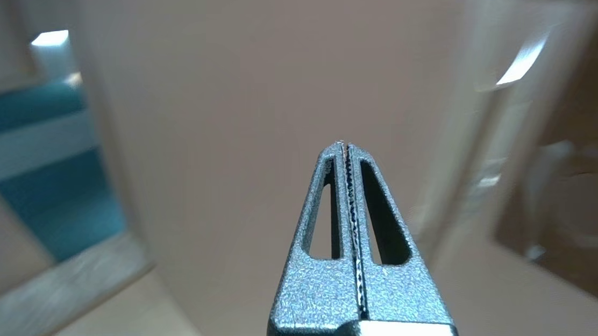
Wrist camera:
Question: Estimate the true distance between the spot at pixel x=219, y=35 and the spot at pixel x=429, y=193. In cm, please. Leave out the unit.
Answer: 27.2

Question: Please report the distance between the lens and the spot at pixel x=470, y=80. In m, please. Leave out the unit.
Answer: 0.190

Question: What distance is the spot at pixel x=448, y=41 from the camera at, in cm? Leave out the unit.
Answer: 19.1

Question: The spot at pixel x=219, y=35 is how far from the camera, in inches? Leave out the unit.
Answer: 14.7

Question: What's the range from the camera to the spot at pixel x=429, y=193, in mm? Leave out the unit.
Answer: 240

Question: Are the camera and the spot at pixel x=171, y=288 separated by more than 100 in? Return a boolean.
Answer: False

